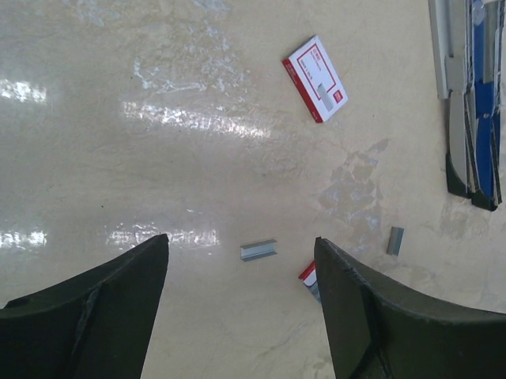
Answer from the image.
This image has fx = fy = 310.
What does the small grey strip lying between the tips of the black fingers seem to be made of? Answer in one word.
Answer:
Metal
the depth at the item near column 315, row 78? A rough figure will do. Answer in a sentence.
Answer:
The item near column 315, row 78 has a depth from the camera of 28cm.
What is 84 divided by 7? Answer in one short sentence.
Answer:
84 divided by 7 is 12.
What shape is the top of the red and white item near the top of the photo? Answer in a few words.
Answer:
A flat rectangle
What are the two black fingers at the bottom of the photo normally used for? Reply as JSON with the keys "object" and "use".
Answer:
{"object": "black gripper fingers", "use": "grasping and holding things"}
Figure out the length of the item near column 315, row 78. A rough figure will do. Answer in a sentence.
Answer:
The estimated length of the item near column 315, row 78 is 7cm.
